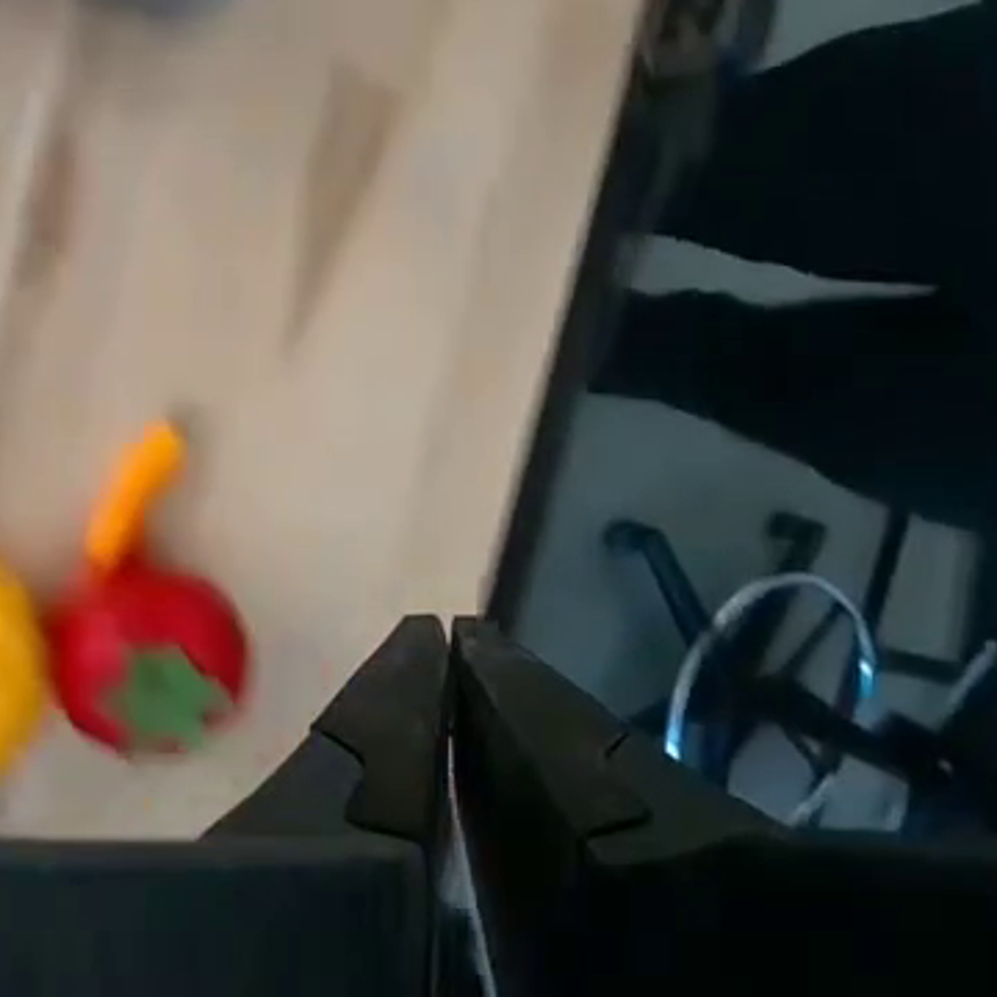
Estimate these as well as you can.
A grasp on the red fruit requires a jaw opening of about 64 millimetres.
The red fruit lies at roughly 300 millimetres from the camera.
